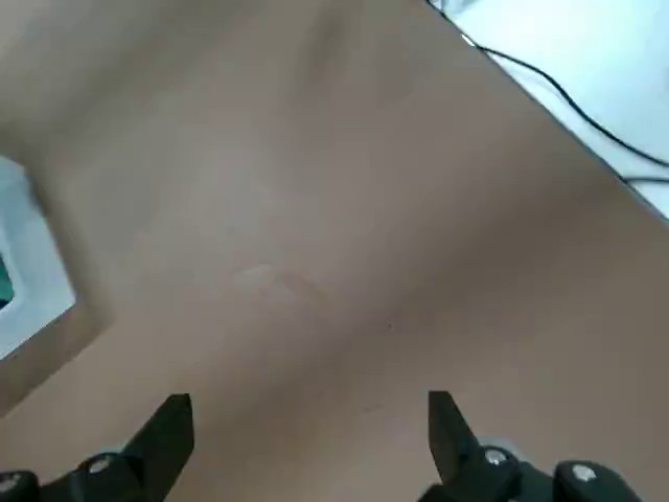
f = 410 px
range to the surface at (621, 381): 41.5 centimeters
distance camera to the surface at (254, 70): 61.5 centimeters
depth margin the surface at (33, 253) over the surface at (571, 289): 18.4 centimeters
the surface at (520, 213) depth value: 47.1 centimeters
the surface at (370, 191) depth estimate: 52.9 centimeters
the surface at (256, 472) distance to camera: 50.8 centimeters
